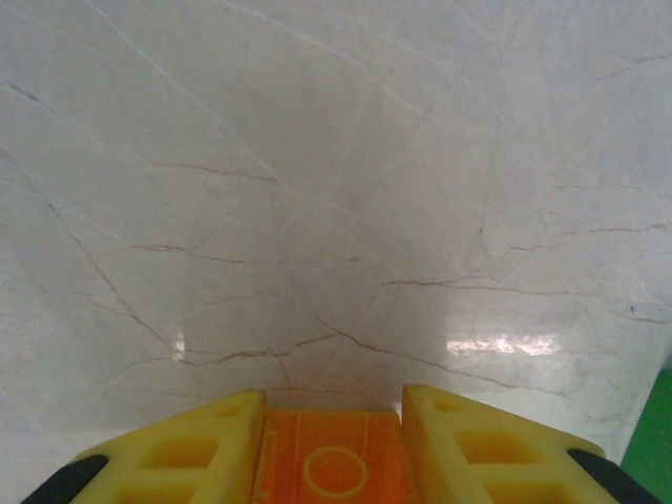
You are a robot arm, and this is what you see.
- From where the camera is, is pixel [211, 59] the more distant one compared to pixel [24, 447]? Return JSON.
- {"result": false}
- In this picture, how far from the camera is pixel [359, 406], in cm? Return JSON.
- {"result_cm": 9.8}
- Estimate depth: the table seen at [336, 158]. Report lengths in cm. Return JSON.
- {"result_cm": 8.1}
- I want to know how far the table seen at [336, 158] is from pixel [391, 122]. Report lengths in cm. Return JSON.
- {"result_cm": 1.2}
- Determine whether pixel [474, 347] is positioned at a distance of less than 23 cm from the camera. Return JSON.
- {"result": true}
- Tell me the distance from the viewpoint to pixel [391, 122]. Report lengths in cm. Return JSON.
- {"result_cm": 7.9}
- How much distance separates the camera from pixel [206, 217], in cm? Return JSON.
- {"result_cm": 8.3}
